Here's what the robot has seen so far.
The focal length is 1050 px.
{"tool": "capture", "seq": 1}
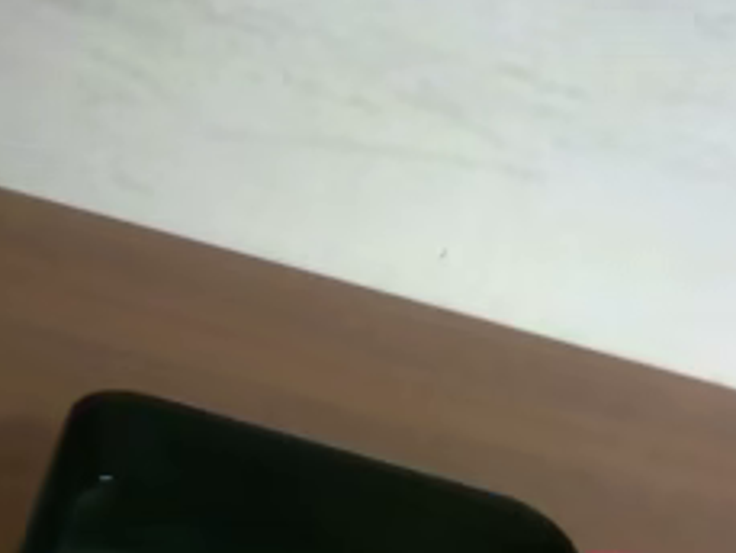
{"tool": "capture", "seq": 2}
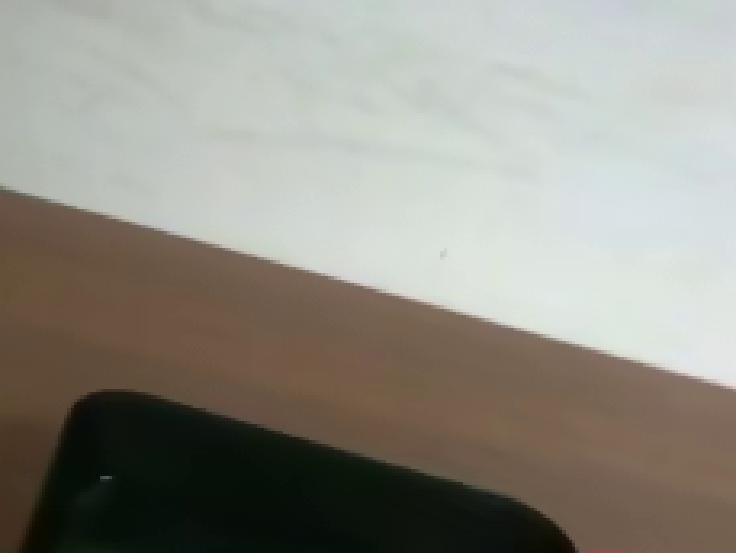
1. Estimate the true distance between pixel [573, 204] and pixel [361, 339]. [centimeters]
Roughly 15.0 centimeters.
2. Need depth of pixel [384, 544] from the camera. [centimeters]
Roughly 39.5 centimeters.
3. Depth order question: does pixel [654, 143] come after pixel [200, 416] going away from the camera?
Yes.
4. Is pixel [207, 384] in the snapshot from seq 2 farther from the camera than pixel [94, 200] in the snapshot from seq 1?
No.
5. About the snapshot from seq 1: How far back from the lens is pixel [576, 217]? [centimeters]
Roughly 63.5 centimeters.
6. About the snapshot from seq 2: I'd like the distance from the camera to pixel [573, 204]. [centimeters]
Roughly 63.2 centimeters.
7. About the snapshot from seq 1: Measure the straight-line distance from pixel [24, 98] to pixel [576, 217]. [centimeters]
Roughly 32.3 centimeters.
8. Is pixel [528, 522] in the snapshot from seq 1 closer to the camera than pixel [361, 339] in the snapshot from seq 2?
Yes.
